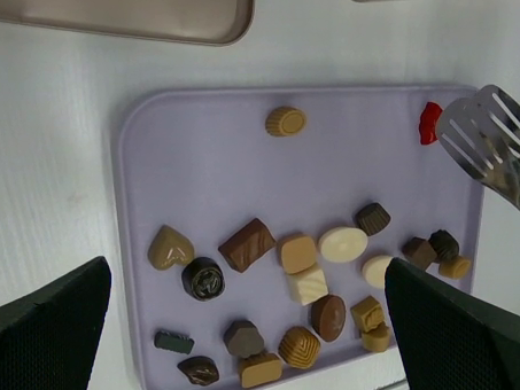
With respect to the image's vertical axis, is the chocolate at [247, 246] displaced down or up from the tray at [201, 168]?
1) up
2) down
2) down
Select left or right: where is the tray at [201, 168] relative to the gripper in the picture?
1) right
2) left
2) left
